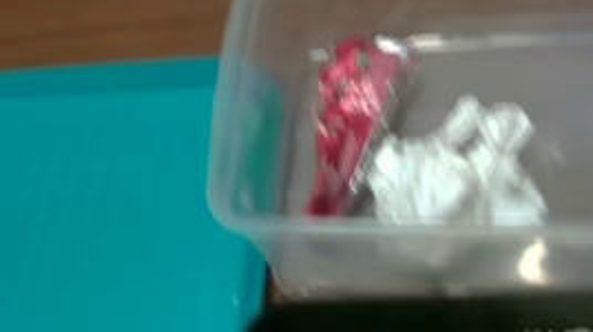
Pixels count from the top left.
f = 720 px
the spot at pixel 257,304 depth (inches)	15.6
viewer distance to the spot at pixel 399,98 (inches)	17.2
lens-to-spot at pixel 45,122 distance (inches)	20.2
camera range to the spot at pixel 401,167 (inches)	15.9
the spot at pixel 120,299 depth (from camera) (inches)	16.8
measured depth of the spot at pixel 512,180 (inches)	15.3
